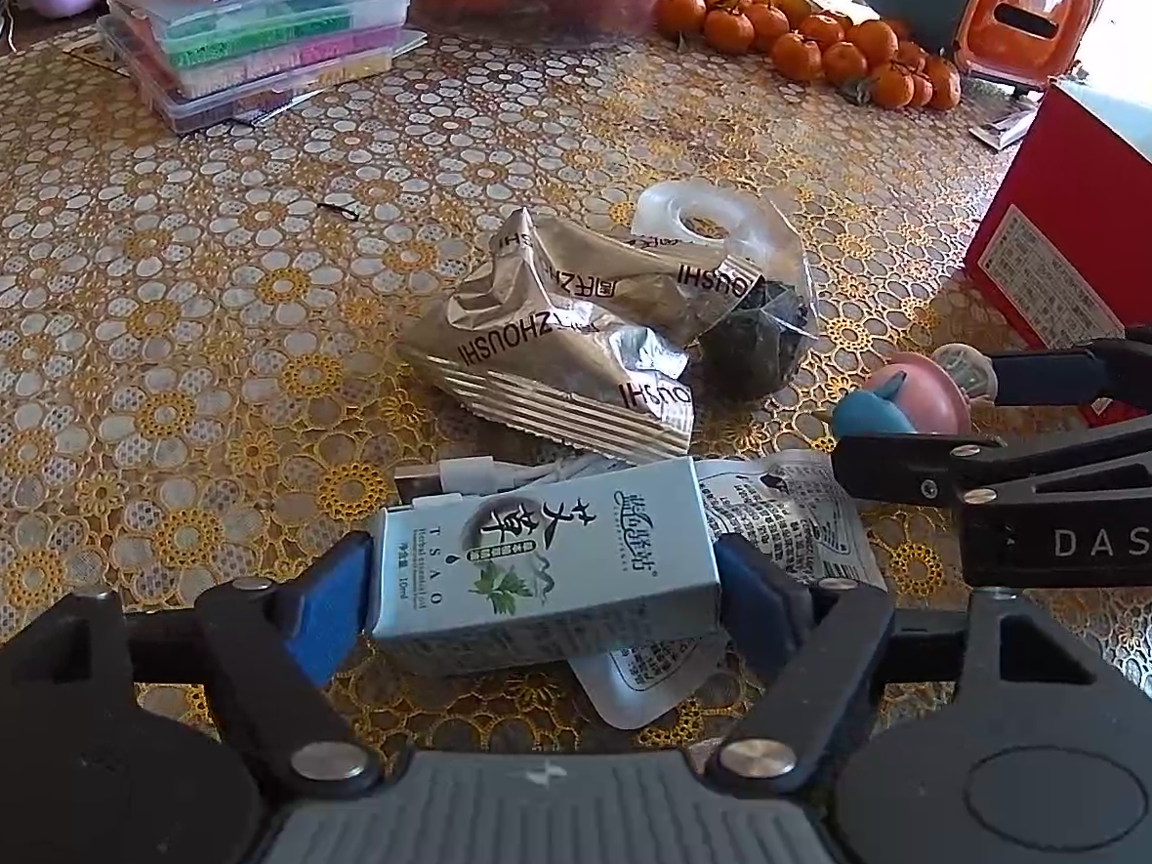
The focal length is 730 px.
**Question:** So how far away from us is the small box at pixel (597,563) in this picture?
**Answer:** 13.2 centimetres.

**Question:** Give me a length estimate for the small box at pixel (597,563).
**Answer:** 6.5 centimetres.

